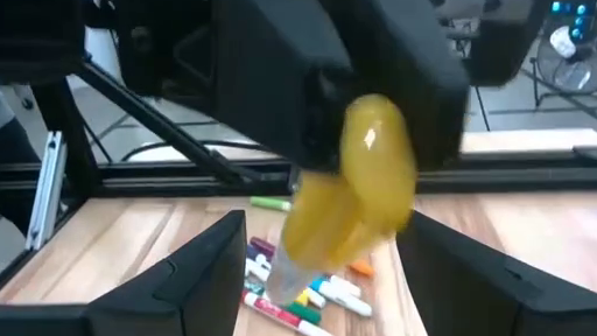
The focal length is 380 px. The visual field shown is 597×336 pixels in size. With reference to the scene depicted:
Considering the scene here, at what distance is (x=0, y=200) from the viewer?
0.55 metres

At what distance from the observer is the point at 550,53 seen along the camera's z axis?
2787 millimetres

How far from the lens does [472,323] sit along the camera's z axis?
0.236 feet

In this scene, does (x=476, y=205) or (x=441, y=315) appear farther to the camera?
(x=476, y=205)

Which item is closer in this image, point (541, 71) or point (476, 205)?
point (476, 205)

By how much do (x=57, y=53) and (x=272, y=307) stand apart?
288mm

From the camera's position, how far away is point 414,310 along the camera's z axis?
34.1 centimetres

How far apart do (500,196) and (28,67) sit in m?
0.50

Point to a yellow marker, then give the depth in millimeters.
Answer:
(370, 173), 48 millimeters

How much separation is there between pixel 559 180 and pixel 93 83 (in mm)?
584

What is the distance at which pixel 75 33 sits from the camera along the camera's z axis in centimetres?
10.5

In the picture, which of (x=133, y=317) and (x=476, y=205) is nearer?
(x=133, y=317)

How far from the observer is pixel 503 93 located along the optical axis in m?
2.96

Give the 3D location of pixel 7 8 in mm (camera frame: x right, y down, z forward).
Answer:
(-76, -42, 94)

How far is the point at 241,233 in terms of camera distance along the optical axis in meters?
0.09

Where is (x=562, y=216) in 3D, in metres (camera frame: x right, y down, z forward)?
(0.298, 0.054, 0.436)

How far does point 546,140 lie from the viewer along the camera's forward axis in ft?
1.91

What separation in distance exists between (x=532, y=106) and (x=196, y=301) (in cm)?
317.6
